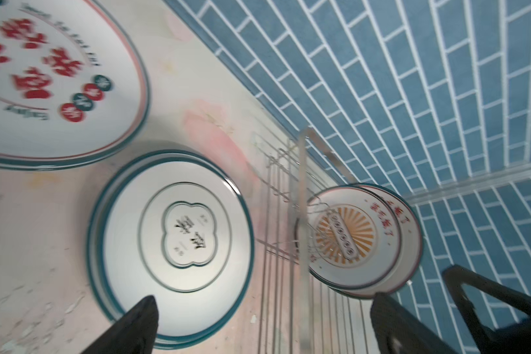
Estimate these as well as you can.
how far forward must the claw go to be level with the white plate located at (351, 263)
210 mm.

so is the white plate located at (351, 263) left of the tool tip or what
no

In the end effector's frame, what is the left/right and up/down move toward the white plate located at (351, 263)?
Right 154 mm, then down 205 mm.

